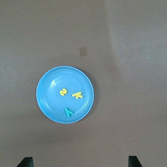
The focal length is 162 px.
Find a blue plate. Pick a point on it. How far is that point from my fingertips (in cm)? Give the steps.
Where the fingertips would meet: pixel (81, 159), depth ≈ 16.4 cm
Blue plate: pixel (47, 109), depth ≈ 57.0 cm
Forward = object depth - fingertip depth = 57.0 - 16.4 = 40.6 cm
Right of the fingertips ≈ -14.8 cm
Down from the fingertips ≈ -2.4 cm
Straight-line distance = √(forward² + right² + down²) = √(40.6² + (-14.8)² + (-2.4)²) = 43.3 cm
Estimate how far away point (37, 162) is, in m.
0.613
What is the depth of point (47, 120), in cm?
58.9
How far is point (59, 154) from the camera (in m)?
0.606
